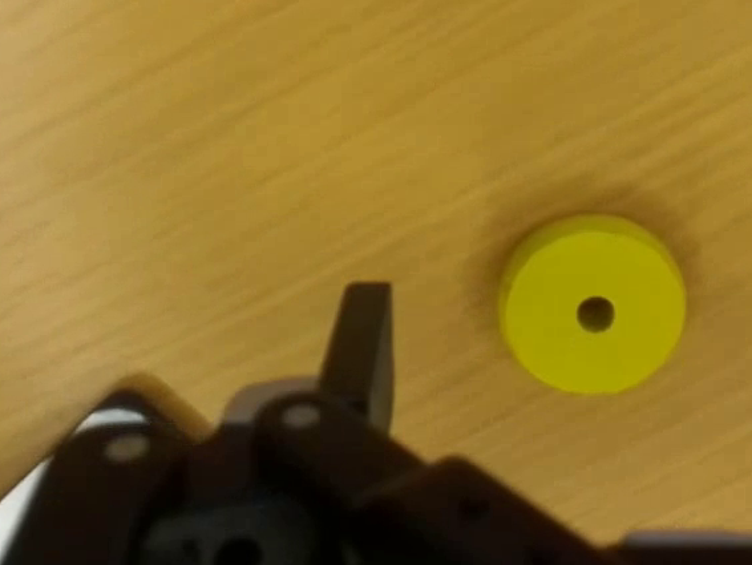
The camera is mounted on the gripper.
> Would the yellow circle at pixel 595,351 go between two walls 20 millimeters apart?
nope
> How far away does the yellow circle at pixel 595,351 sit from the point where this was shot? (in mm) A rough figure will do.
189 millimeters
